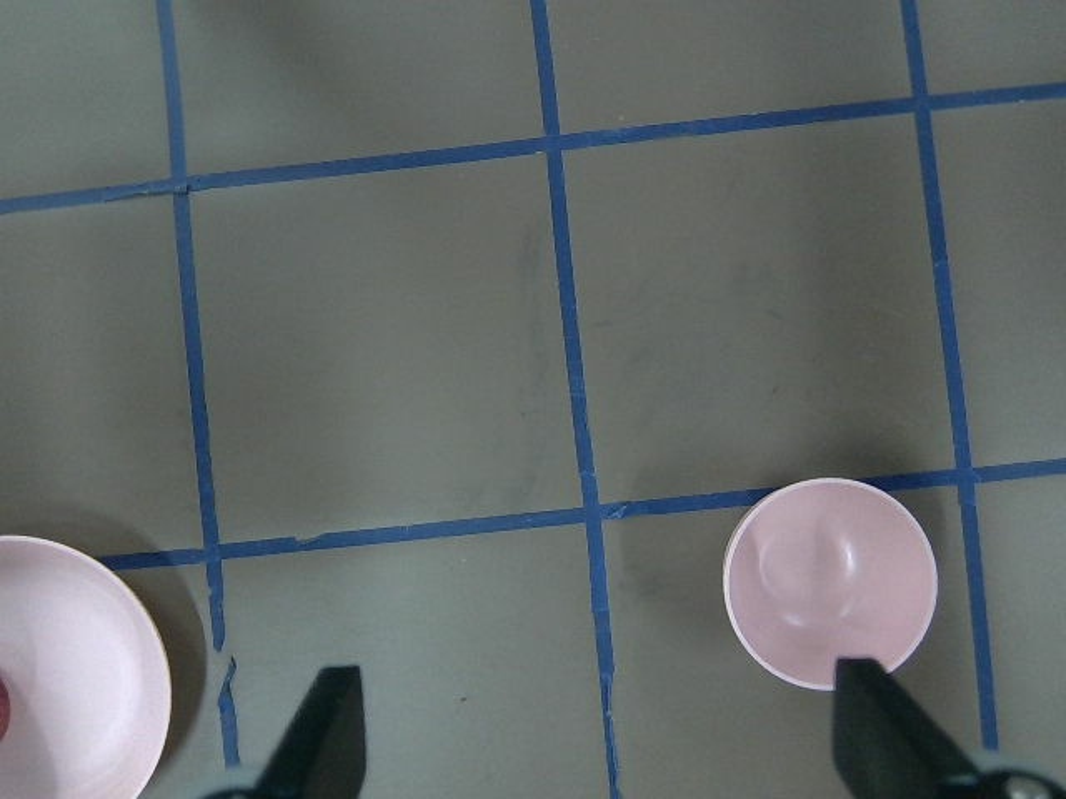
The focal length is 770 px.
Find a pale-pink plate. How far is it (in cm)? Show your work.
Location: (830, 566)
Opposite edges: (729, 611), (930, 551)
Apparent span = √((930 − 729)² + (611 − 551)²) = 210 px
Real span ≈ 12.0 cm
Depth = focal length × real span / apparent span = 770 × 12.0 / 210 = 44.0 cm
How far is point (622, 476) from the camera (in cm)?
48.8
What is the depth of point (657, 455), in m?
0.488
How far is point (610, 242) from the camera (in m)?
0.490
